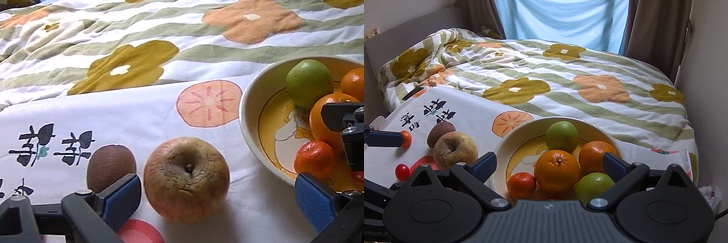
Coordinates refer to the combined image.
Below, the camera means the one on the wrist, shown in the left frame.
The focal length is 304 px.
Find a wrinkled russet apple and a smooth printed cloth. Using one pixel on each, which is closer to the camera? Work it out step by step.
Wrinkled russet apple: pixel (186, 180), depth ~ 22.0 cm
Smooth printed cloth: pixel (142, 121), depth ~ 34.8 cm
Compare the depths: 22.0 < 34.8
Closer to the camera: wrinkled russet apple
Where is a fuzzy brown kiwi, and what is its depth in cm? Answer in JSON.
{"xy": [110, 165], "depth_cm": 26.0}
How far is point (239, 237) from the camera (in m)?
0.24
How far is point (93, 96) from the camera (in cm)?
39.1
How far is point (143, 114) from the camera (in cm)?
35.4
